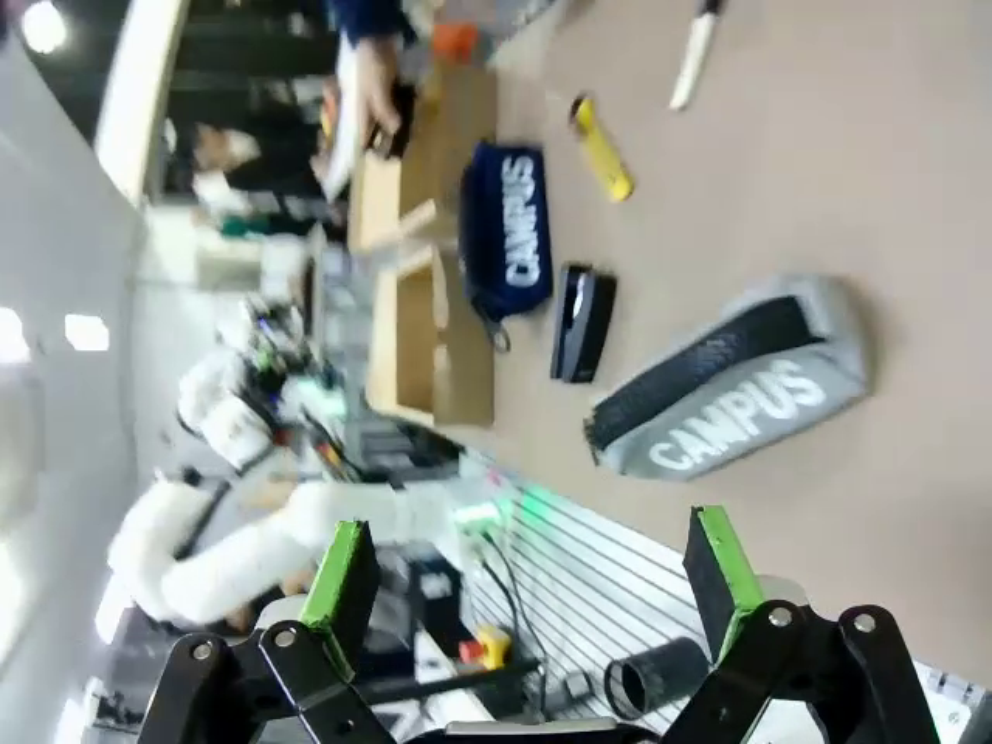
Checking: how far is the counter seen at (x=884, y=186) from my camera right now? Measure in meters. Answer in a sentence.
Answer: The counter seen at (x=884, y=186) sits 0.277 m from the camera.
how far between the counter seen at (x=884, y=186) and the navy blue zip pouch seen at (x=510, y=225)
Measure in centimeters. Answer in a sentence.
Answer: Between the counter seen at (x=884, y=186) and the navy blue zip pouch seen at (x=510, y=225), the distance is 41.3 cm.
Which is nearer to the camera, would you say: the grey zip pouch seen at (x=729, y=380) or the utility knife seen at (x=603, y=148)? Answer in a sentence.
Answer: Comparing how far the grey zip pouch seen at (x=729, y=380) and the utility knife seen at (x=603, y=148) are from the camera, the nearer is the grey zip pouch.
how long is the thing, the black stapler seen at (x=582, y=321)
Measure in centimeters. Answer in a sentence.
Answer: The real-world length of the black stapler seen at (x=582, y=321) comes to approximately 11.3 cm.
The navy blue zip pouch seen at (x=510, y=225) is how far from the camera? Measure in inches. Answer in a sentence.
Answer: Along the camera's viewing axis, the navy blue zip pouch seen at (x=510, y=225) is 24.4 in out.
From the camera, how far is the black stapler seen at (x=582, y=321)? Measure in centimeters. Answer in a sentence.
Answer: The camera is separated from the black stapler seen at (x=582, y=321) by 52.1 cm.
